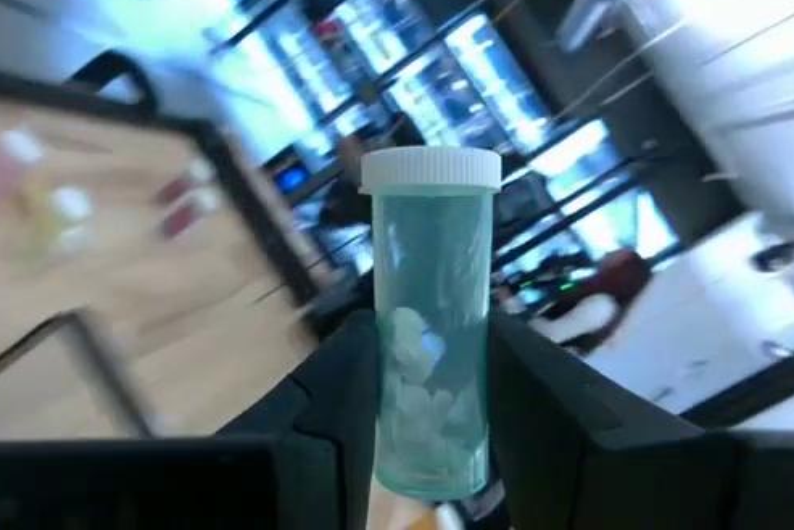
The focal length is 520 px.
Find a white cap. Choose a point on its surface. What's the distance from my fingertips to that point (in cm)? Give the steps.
Where the fingertips would meet: pixel (423, 336), depth: about 11.0 cm
White cap: pixel (397, 166), depth: about 9.0 cm
Forward = object depth - fingertip depth = 9.0 - 11.0 = -2.0 cm
Right of the fingertips: about -0.6 cm
Down from the fingertips: about -3.3 cm
Total distance = sqrt(forward^2 + right^2 + down^2) = sqrt((-2.0)^2 + (-0.6)^2 + (-3.3)^2) = 3.9 cm
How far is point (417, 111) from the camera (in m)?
3.55
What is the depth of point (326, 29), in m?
3.63
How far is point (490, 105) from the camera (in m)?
3.50
